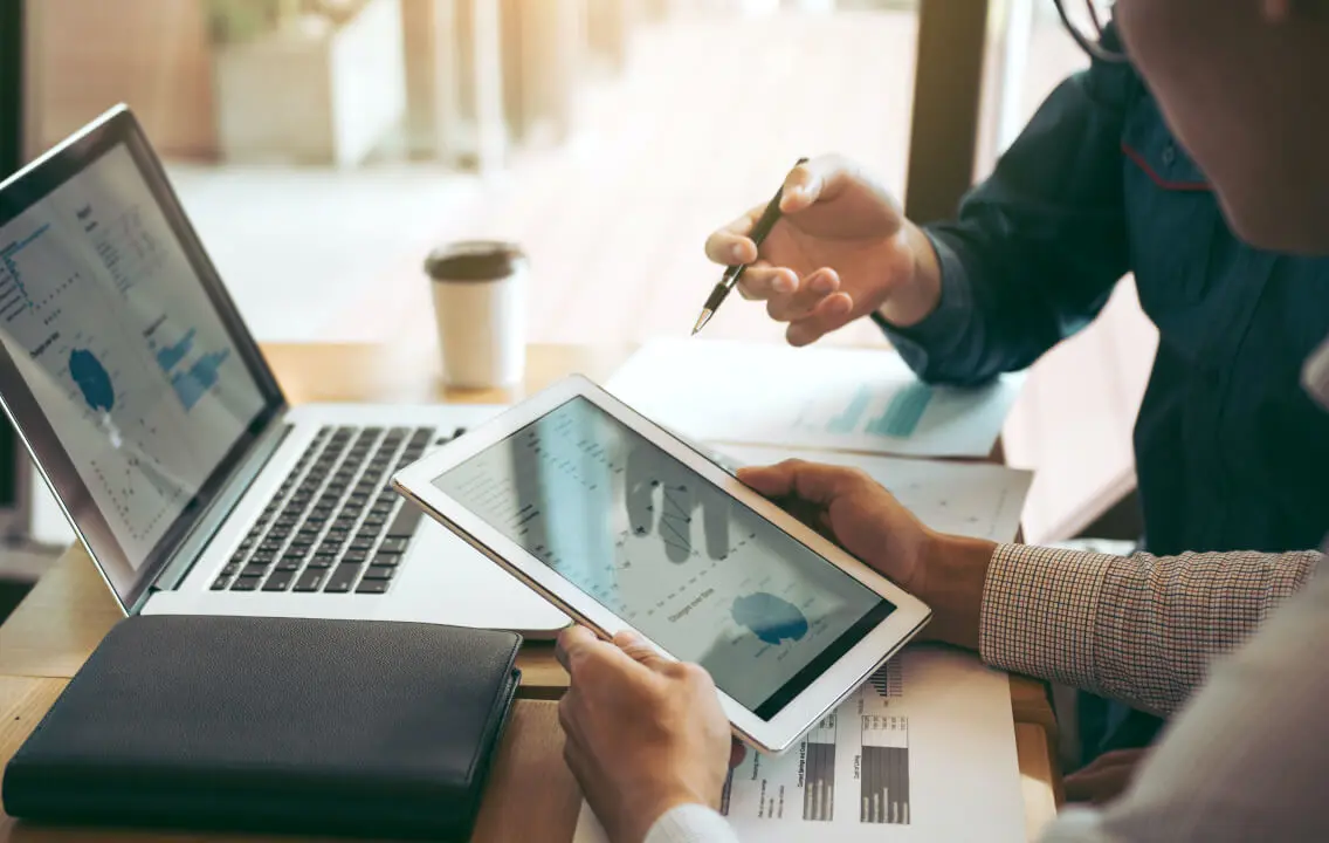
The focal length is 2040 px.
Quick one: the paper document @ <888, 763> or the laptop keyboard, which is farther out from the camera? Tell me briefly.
The laptop keyboard.
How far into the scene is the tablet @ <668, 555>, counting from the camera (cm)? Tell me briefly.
Approximately 98.2 cm.
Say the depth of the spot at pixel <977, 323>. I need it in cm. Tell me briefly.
Looks like 127.2 cm.
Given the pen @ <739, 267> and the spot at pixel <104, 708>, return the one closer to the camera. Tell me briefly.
The spot at pixel <104, 708>, by the look of it.
